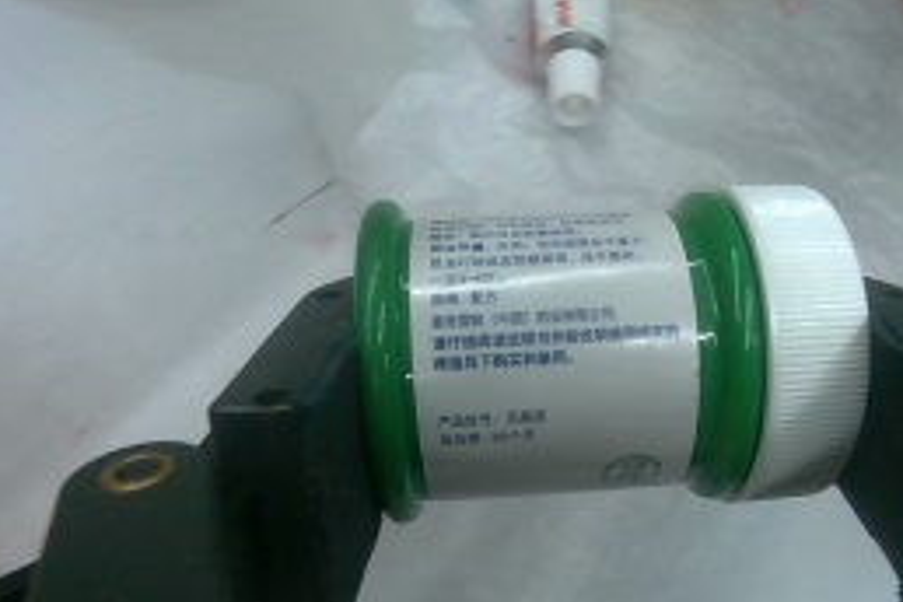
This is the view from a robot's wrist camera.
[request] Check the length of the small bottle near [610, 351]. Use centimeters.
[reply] 5.0 centimeters
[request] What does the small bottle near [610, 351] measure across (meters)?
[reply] 0.029 meters
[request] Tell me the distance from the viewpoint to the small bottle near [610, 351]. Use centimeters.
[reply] 7.5 centimeters
